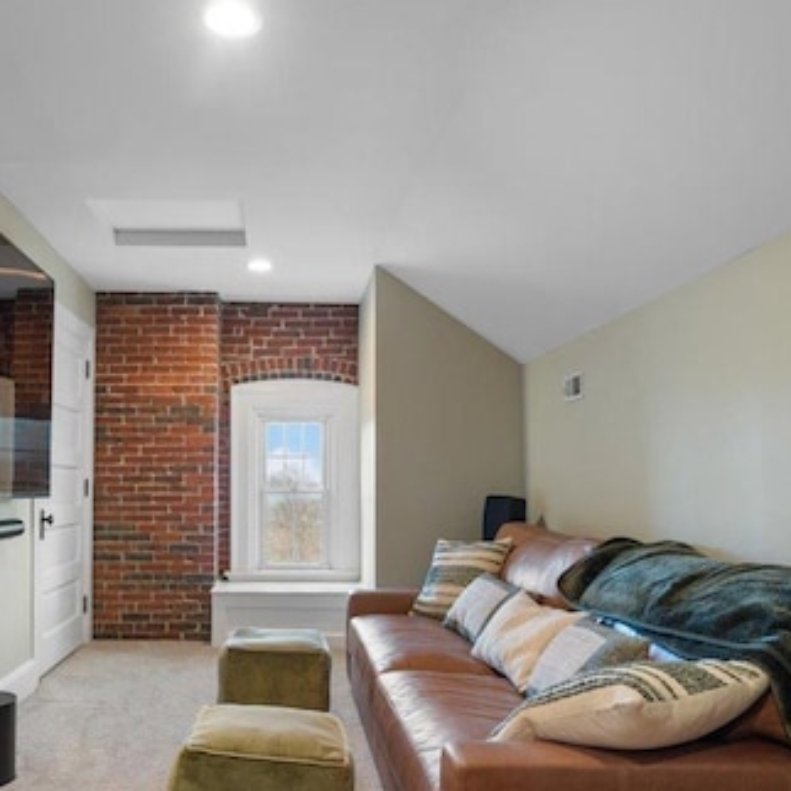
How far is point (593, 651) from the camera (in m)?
2.205
